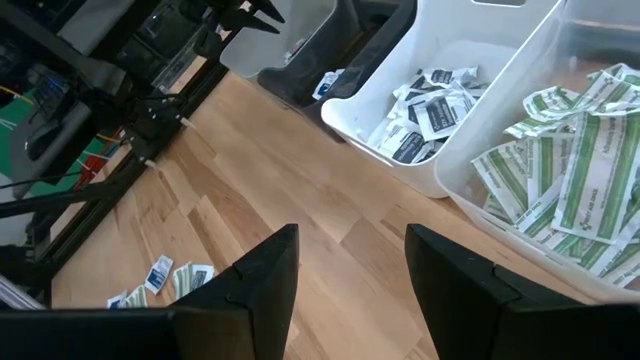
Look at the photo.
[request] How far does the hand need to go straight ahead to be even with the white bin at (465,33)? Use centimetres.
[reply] 29.5cm
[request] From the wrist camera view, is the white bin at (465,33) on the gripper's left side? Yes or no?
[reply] no
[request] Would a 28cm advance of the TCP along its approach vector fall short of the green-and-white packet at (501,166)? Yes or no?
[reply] no
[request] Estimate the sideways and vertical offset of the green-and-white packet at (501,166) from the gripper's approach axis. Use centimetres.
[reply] right: 12.3cm, down: 2.1cm
